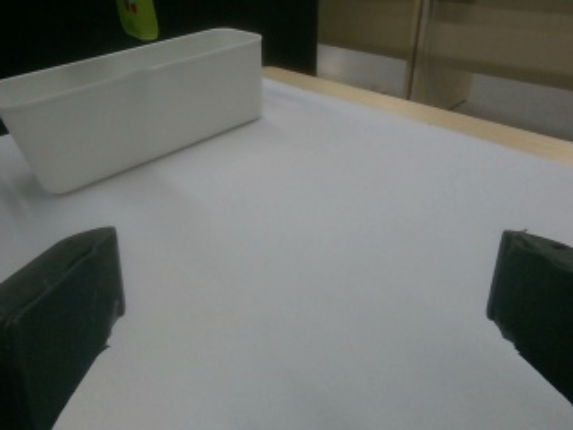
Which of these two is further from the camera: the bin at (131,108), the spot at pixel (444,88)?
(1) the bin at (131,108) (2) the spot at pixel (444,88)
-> 2
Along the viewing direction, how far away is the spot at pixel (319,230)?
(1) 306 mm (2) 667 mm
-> 1
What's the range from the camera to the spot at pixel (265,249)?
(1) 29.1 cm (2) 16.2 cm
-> 1
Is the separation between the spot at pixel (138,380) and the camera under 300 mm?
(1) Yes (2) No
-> 1
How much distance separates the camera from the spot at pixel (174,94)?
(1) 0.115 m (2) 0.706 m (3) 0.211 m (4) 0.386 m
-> 4
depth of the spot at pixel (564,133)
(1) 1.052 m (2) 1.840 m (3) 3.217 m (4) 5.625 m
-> 2
